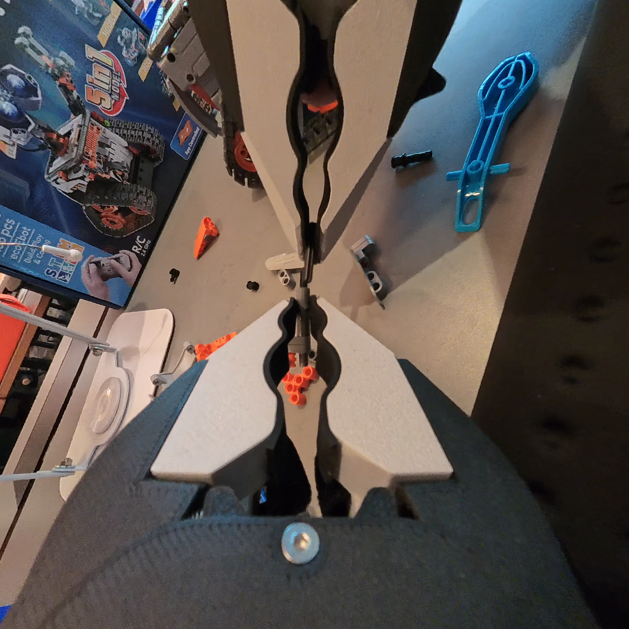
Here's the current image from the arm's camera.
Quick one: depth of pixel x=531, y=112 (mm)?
Roughly 165 mm from the viewpoint.

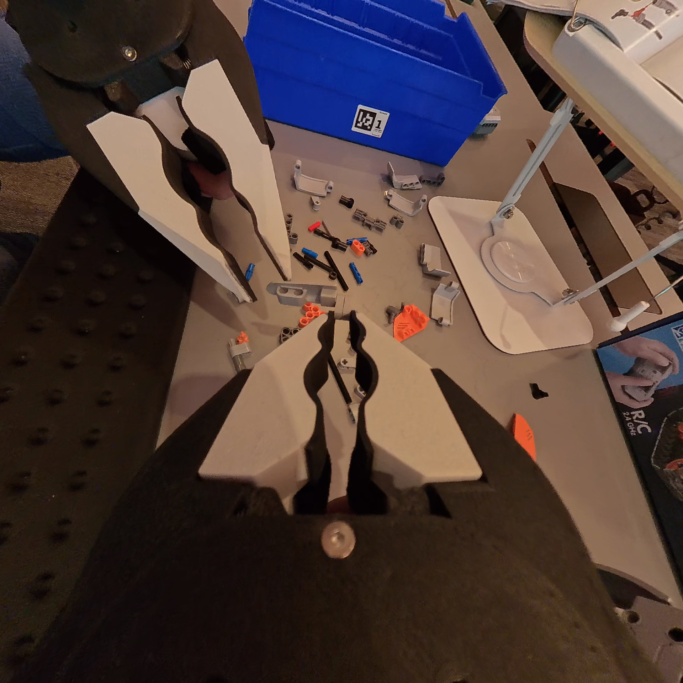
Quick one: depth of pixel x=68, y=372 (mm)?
Roughly 168 mm from the viewpoint.

